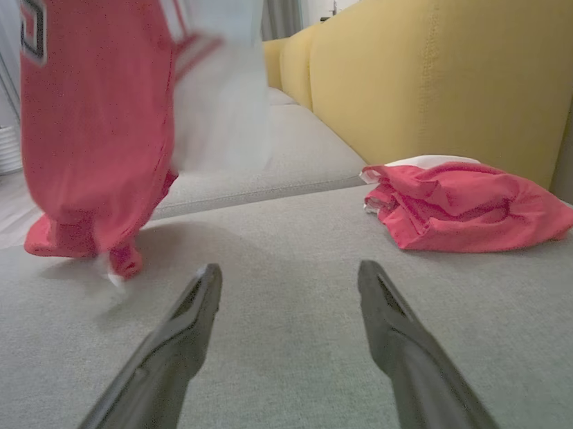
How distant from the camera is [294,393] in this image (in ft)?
0.63

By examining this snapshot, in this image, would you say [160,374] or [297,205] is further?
[297,205]

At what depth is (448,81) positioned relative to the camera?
572 millimetres

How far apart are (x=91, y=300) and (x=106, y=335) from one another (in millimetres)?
57

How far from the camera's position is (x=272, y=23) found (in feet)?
10.93

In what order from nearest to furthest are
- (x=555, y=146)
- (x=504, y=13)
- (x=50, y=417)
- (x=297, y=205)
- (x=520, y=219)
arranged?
(x=50, y=417), (x=520, y=219), (x=297, y=205), (x=504, y=13), (x=555, y=146)

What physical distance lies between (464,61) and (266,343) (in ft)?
1.82

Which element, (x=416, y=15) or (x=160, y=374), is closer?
(x=160, y=374)

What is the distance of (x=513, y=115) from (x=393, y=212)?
41.9 centimetres

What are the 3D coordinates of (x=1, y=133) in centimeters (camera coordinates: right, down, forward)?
(-231.7, -66.0, 275.3)

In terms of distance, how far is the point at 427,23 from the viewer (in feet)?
1.86

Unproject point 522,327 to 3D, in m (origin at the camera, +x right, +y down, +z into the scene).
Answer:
(0.157, 0.075, 0.218)

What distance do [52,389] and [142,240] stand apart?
0.20m

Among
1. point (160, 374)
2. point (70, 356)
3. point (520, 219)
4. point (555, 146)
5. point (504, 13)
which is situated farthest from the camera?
point (555, 146)

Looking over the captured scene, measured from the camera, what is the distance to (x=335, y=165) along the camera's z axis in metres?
0.69

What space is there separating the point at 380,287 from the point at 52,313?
0.30m

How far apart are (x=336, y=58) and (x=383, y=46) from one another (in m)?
0.41

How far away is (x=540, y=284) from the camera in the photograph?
0.25 m

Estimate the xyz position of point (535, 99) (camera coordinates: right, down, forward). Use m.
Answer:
(0.426, -0.196, 0.591)

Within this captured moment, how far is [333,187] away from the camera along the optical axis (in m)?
0.66

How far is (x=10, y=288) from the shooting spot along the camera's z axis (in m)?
0.33

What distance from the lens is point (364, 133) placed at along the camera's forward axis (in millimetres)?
869

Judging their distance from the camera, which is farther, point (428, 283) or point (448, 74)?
point (448, 74)
